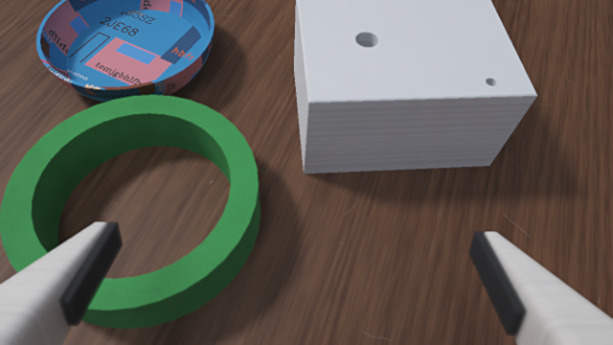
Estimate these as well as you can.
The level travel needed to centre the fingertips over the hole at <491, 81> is 0.112m.
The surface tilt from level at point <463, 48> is 0°.
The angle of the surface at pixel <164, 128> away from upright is 0°.
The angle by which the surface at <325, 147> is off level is 90°.
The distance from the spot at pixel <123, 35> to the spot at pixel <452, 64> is 0.180m.
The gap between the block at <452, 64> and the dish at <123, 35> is 0.043m.
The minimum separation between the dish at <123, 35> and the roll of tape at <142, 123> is 0.007m.
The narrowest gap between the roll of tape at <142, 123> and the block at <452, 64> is 0.023m.
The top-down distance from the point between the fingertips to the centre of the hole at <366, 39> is 0.107m.
